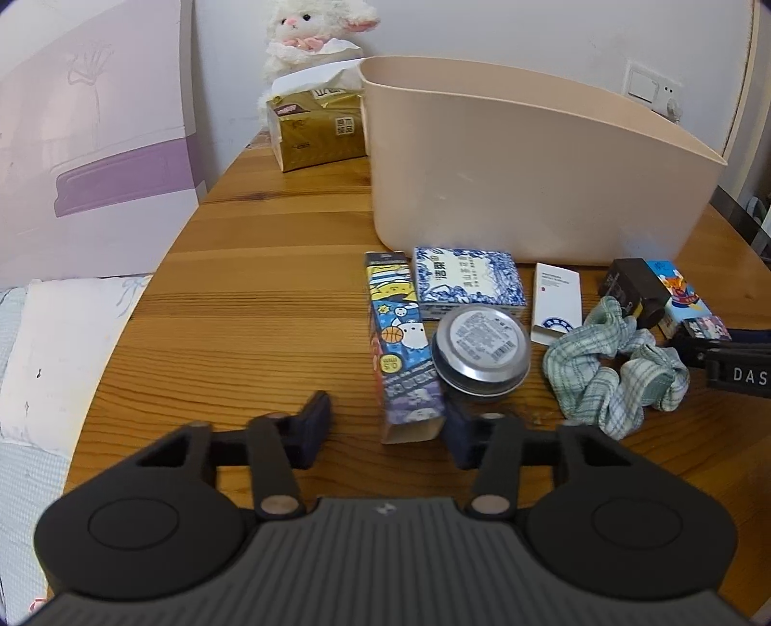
[request] Is the 4 cm opening of the gripper wide enough for the long cartoon carton @ x=402, y=347?
1. Yes 2. No
[reply] 1. Yes
[request] From the long cartoon carton @ x=402, y=347 to the round tin @ x=482, y=348: what is the 3D move in camera-relative left/right, up/down and forward/back?
1. 3.8 cm to the left, 0.1 cm down, 0.5 cm forward 2. 3.8 cm to the right, 0.1 cm down, 0.5 cm forward
[reply] 2. 3.8 cm to the right, 0.1 cm down, 0.5 cm forward
